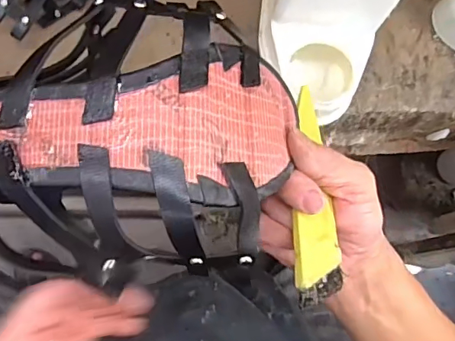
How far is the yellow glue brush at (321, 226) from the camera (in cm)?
29.5
